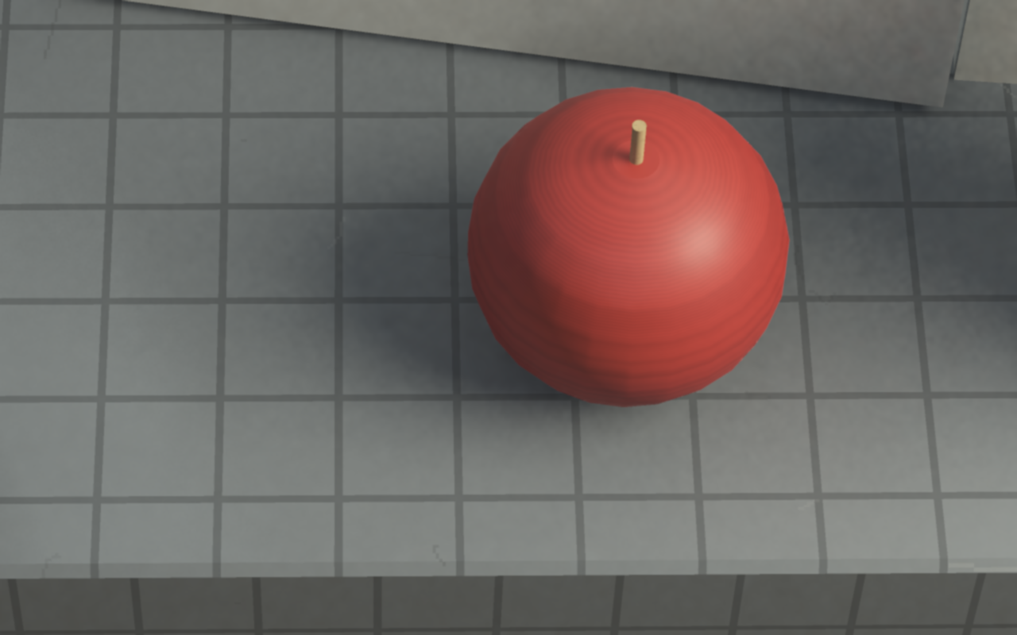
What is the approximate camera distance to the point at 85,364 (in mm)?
739

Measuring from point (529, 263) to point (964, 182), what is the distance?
112 mm

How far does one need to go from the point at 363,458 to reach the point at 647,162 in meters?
0.081

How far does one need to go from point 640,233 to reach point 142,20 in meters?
0.141

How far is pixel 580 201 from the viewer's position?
0.698 meters

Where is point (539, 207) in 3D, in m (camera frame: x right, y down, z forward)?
(0.006, -0.020, 0.701)

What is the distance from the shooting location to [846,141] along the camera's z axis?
774 millimetres

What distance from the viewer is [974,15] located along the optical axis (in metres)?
0.766

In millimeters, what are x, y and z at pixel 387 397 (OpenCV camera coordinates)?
(-23, 15, 737)

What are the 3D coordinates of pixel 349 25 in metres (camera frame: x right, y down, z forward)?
(-0.032, -0.059, 0.781)

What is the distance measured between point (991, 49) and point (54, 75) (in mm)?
188

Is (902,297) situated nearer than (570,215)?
No

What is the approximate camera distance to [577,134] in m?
0.706

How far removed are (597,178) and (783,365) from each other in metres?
0.067

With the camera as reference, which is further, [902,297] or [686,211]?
[902,297]

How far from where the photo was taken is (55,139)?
30.26 inches

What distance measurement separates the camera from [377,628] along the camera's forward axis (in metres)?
0.733

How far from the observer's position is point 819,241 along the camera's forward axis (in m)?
0.760

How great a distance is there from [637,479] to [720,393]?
2.5 cm

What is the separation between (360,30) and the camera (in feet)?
2.566
